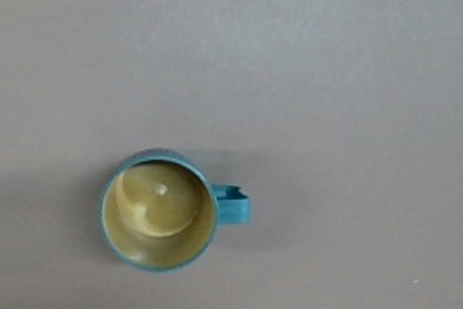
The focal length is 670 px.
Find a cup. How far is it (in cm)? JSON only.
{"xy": [163, 210], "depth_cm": 54.5}
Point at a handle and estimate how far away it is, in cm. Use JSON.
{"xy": [233, 205], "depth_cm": 50.9}
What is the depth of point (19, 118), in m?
0.54
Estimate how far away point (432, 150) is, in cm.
54.0
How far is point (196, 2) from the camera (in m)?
0.52
